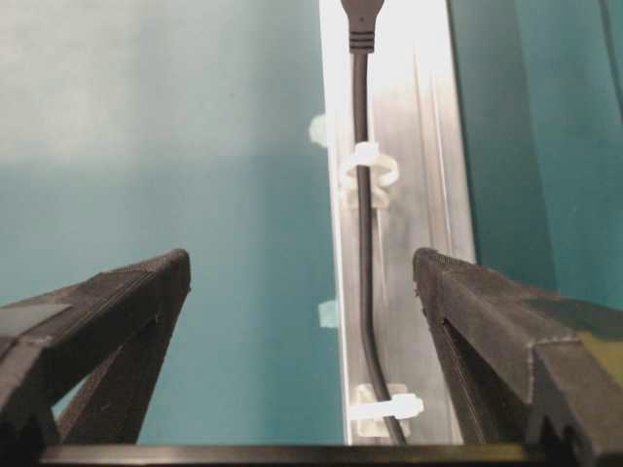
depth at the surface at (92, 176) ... 311 mm
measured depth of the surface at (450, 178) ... 285 mm
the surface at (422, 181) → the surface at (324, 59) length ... 89 mm
